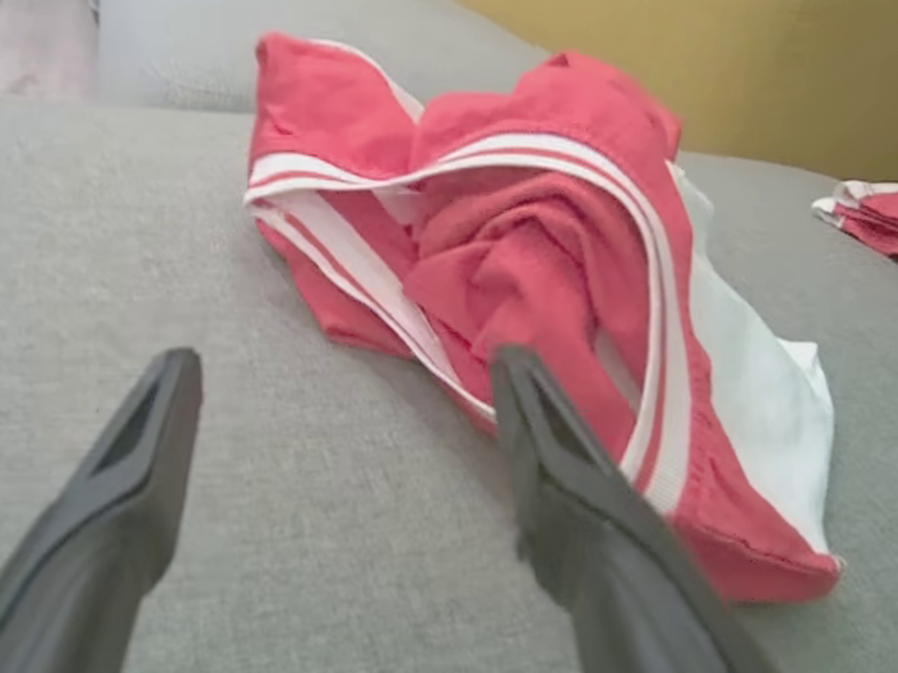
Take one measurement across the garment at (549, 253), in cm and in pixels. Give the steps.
Actual size ≈ 23.8 cm
Endpoints: (259, 63), (831, 438)
Size in the image = √((831 - 259)² + (438 - 63)²) = 684 px
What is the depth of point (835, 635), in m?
0.203
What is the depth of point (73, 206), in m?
0.298
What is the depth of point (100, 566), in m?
0.071
